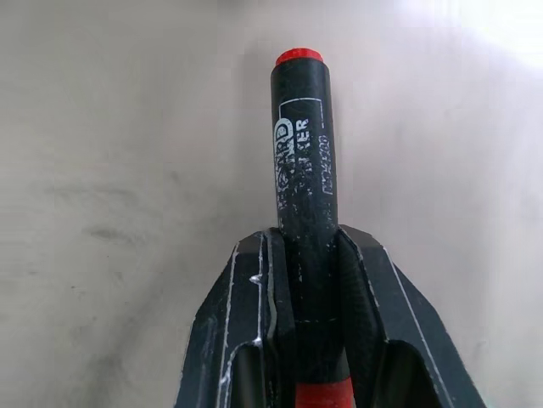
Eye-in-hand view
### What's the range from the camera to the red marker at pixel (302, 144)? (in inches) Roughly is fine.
4 inches

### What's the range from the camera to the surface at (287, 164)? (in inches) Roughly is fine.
4 inches

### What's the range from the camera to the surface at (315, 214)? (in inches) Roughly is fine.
3 inches

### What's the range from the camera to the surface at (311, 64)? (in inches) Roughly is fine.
4 inches

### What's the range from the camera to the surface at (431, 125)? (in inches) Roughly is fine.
5 inches

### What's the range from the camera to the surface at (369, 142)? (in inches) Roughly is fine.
5 inches

